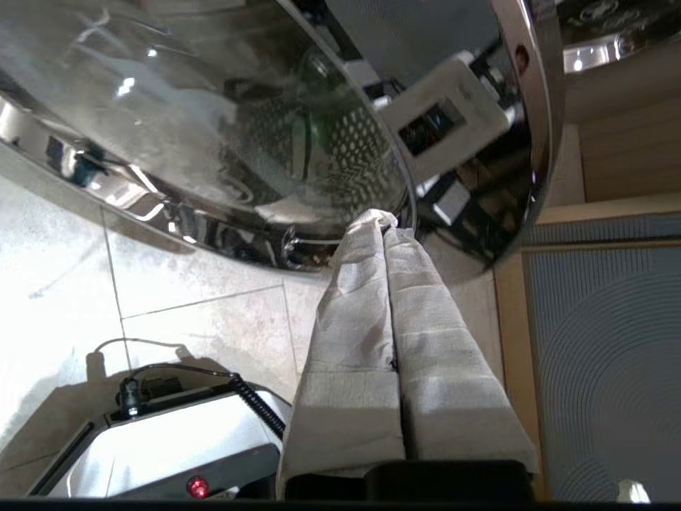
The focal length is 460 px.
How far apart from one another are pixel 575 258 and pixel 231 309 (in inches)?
35.65

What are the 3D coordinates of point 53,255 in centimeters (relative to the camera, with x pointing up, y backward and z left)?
(0.0, -81.5, 51.0)

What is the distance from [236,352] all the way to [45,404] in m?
0.352

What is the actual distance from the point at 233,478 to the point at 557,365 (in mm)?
994

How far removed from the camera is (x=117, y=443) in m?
0.615

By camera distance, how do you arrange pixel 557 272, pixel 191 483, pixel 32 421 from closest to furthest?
pixel 191 483 < pixel 32 421 < pixel 557 272

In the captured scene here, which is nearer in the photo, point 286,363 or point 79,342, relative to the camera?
point 79,342

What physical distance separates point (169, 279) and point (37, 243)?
23.3 centimetres

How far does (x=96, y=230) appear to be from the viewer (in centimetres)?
85.5

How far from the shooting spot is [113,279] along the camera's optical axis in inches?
34.07

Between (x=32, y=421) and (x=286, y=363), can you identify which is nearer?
(x=32, y=421)

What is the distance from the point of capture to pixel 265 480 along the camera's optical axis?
2.382 feet

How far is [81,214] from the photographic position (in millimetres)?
844

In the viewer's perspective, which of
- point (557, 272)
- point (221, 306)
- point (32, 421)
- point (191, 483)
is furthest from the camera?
point (557, 272)

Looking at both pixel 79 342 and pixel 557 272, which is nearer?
pixel 79 342

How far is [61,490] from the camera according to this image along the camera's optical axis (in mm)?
566

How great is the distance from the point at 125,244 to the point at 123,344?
0.190 meters

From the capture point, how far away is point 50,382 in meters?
0.800

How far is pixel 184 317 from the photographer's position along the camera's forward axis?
93.1 centimetres

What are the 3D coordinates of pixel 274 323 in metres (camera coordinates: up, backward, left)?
(-0.155, -1.041, 0.149)

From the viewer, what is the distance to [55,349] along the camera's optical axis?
80.6 centimetres

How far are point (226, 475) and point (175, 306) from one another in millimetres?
362

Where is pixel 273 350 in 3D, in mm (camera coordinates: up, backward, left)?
(-215, -1036, 152)
